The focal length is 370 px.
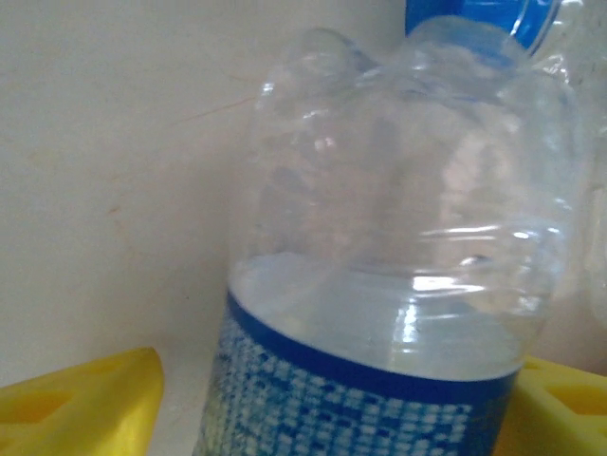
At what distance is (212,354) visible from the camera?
0.103 meters

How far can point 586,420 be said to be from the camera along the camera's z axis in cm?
5.9

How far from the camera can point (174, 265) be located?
9.9 cm

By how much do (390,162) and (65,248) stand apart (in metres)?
0.086

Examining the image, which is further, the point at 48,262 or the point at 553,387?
the point at 48,262

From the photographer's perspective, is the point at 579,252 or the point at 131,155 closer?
the point at 131,155

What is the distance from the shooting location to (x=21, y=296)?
94 mm

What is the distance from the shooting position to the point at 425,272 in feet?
0.331

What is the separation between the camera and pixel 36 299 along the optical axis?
0.310 feet

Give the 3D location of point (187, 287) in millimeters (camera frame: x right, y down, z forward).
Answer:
(-31, 16, 100)

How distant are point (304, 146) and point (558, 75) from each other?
0.254 feet

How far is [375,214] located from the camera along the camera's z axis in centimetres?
9.8

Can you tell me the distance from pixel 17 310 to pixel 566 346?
162 millimetres

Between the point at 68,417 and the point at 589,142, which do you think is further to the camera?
the point at 589,142

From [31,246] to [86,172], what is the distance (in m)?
0.023

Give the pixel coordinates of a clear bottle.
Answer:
(399,237)

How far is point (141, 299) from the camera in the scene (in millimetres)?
99

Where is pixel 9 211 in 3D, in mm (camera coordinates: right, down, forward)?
(-73, -4, 91)
